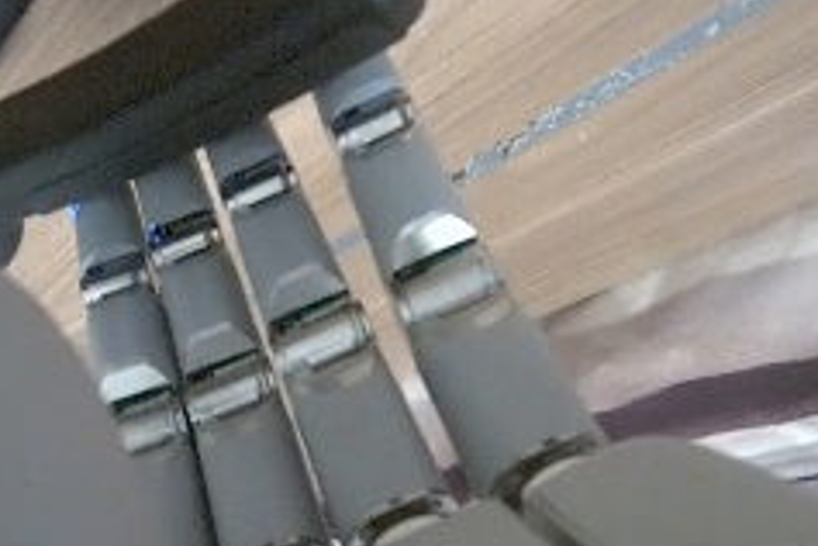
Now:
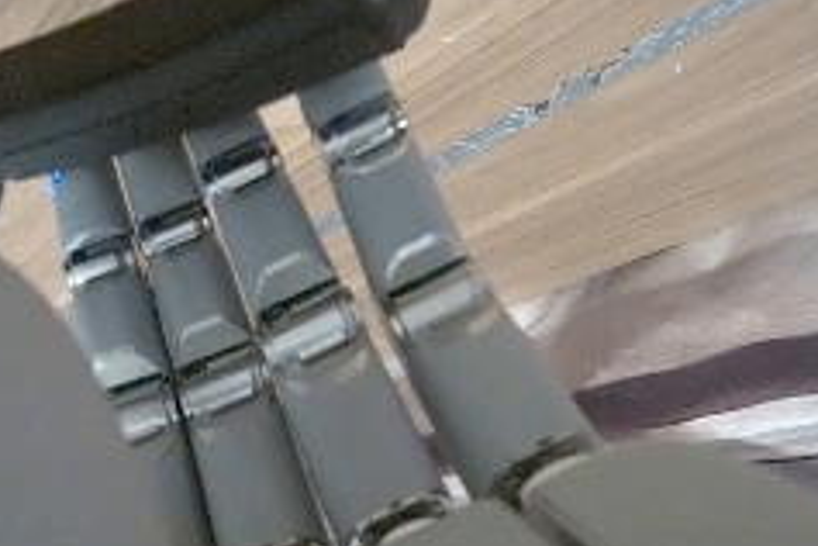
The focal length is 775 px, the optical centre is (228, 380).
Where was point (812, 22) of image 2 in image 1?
[702, 91]
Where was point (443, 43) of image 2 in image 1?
hidden
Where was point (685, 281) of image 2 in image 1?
[617, 324]
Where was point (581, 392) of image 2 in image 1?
hidden
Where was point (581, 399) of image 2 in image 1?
hidden
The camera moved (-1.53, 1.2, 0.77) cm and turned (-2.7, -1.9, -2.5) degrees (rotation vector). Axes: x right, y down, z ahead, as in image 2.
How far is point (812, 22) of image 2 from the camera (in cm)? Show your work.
In image 1: (702, 91)
Lens distortion: small, but non-square pixels can throw off triangulation
Depth by eye ≈ 30.1 cm
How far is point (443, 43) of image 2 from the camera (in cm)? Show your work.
In image 1: hidden, so can't triangulate
Depth by eye ≈ 27.7 cm
